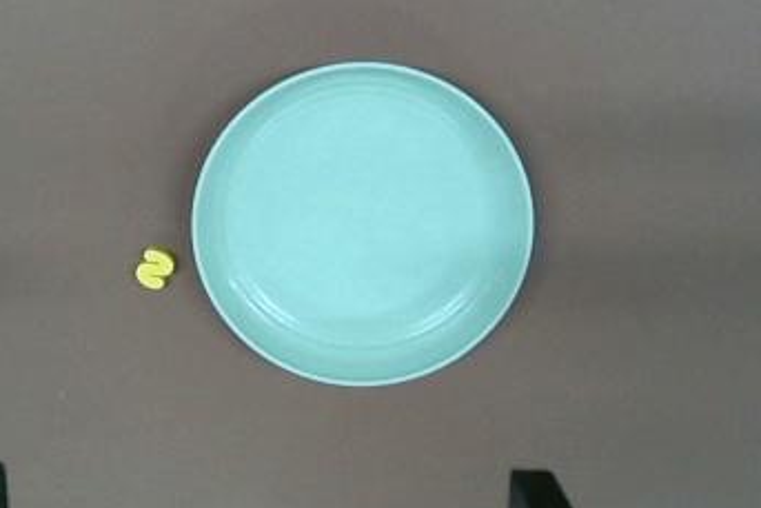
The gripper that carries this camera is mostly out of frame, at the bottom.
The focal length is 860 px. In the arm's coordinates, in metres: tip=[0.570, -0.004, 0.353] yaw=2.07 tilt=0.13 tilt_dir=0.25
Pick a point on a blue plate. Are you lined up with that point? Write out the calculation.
Blue plate: pixel (364, 205)
Spot straight below the gripper: (317, 136)
Offset right in the picture ≈ 0.029 m
Offset up in the picture ≈ -0.043 m
Picture right, in the arm's axes = (cos(yaw), sin(yaw)) = (cos(2.07), sin(2.07)) = (-0.479, 0.878)
Picture up, in the arm's axes = (-sin(yaw), cos(yaw)) = (-0.878, -0.479)
Move = offset right × picture right + offset up × picture up = 0.029 × (-0.479, 0.878) + (-0.043) × (-0.878, -0.479) = (0.024, 0.046) m
Target = tip + move = (0.570, -0.004) + (0.024, 0.046) = (0.594, 0.042) m
Length of the move = √(0.024² + 0.046²) = 0.052 m
Lined up (within 0.02 m)? 0.052 ≥ 0.02, so no
